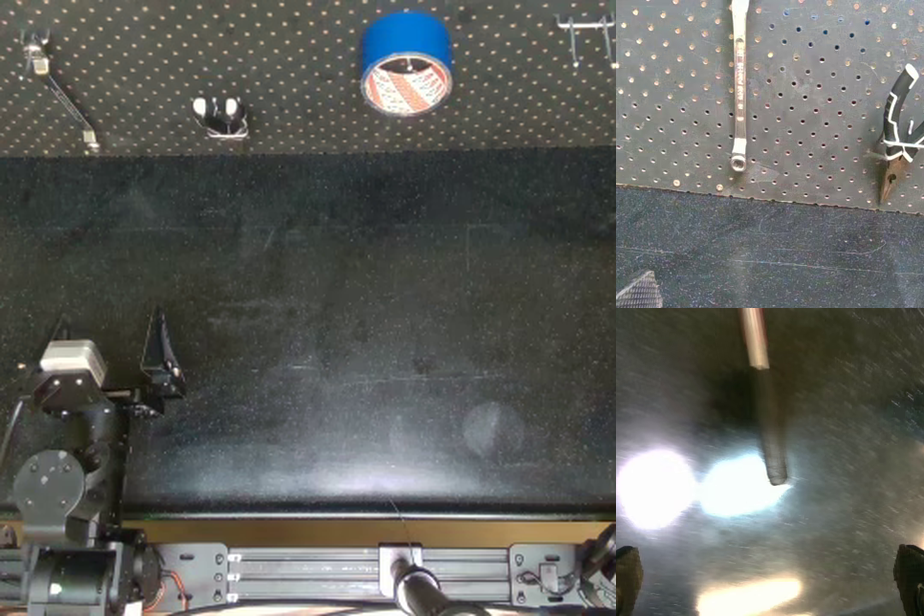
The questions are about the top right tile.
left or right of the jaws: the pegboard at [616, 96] left
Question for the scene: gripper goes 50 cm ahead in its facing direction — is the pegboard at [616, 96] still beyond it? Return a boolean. false
